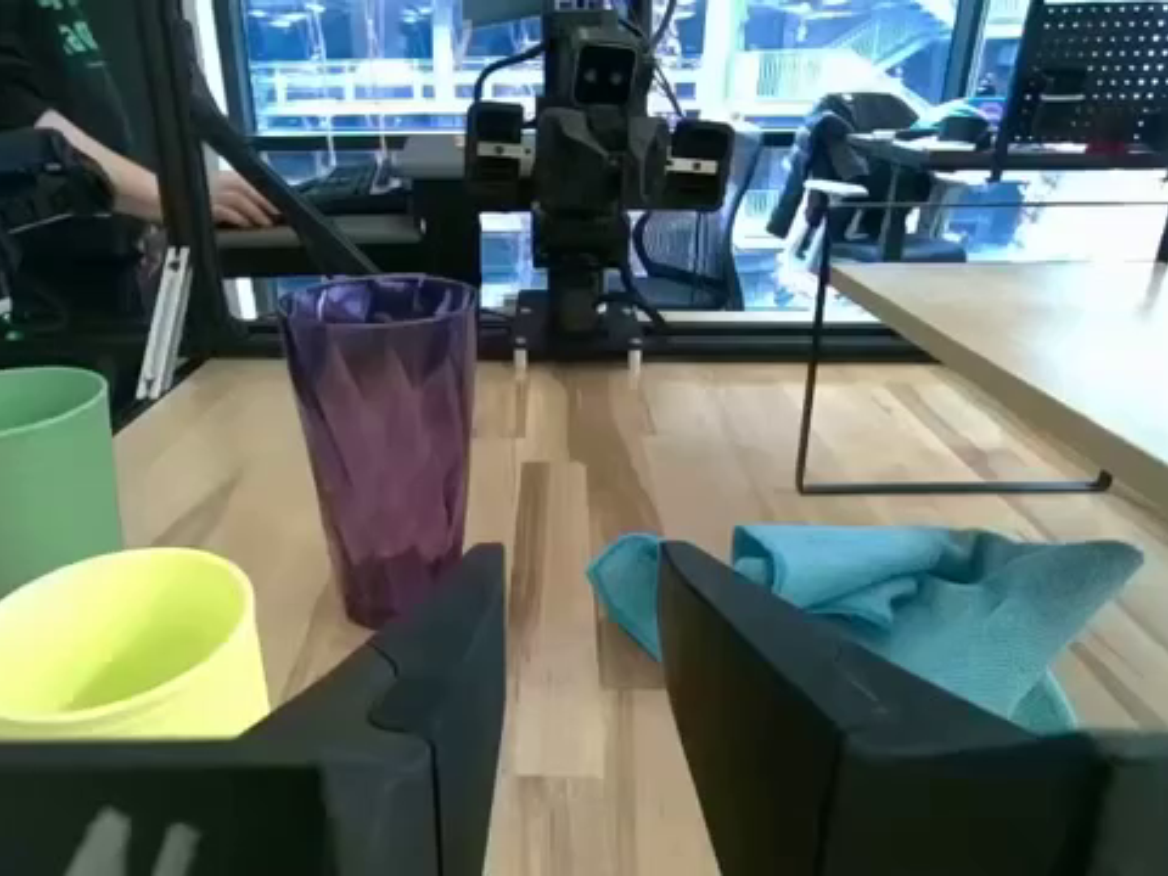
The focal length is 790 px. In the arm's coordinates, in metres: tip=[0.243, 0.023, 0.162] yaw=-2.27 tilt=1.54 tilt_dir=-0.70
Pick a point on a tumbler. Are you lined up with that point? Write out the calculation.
Tumbler: pixel (380, 439)
Spot straight below the gripper: below the picture
Gap right in the picture ≈ -0.069 m
Gap up in the picture ≈ 0.227 m
Picture right, in the arm's axes = (cos(yaw), sin(yaw)) = (cos(-2.27), sin(-2.27)) = (-0.644, -0.765)
Picture up, in the arm's axes = (-sin(yaw), cos(yaw)) = (0.765, -0.644)
Move = gap right × picture right + gap up × picture up = -0.069 × (-0.644, -0.765) + 0.227 × (0.765, -0.644) = (0.218, -0.093) m
New position = tip + move = (0.243, 0.023) + (0.218, -0.093) = (0.461, -0.070) m
Length of the move = √(0.218² + (-0.093)²) = 0.237 m
Lined up (within 0.02 m)? 0.237 ≥ 0.02, so no
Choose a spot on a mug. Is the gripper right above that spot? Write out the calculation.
Mug: pixel (122, 646)
Spot straight below the gripper: below the picture
Gap right in the picture ≈ -0.157 m
Gap up in the picture ≈ 0.148 m
Picture right, in the arm's axes = (cos(yaw), sin(yaw)) = (cos(-2.27), sin(-2.27)) = (-0.644, -0.765)
Picture up, in the arm's axes = (-sin(yaw), cos(yaw)) = (0.765, -0.644)
Move = gap right × picture right + gap up × picture up = -0.157 × (-0.644, -0.765) + 0.148 × (0.765, -0.644) = (0.214, 0.025) m
New position = tip + move = (0.243, 0.023) + (0.214, 0.025) = (0.457, 0.048) m
Length of the move = √(0.214² + 0.025²) = 0.215 m
Lined up (within 0.02 m)? 0.215 ≥ 0.02, so no
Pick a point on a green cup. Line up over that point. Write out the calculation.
Green cup: pixel (1, 475)
Spot straight below the gripper: below the picture
Gap right in the picture ≈ -0.216 m
Gap up in the picture ≈ 0.190 m
Picture right, in the arm's axes = (cos(yaw), sin(yaw)) = (cos(-2.27), sin(-2.27)) = (-0.644, -0.765)
Picture up, in the arm's axes = (-sin(yaw), cos(yaw)) = (0.765, -0.644)
Move = gap right × picture right + gap up × picture up = -0.216 × (-0.644, -0.765) + 0.190 × (0.765, -0.644) = (0.284, 0.043) m
New position = tip + move = (0.243, 0.023) + (0.284, 0.043) = (0.527, 0.066) m
Length of the move = √(0.284² + 0.043²) = 0.287 m
Lined up already (within 0.02 m)? 0.287 ≥ 0.02, so no
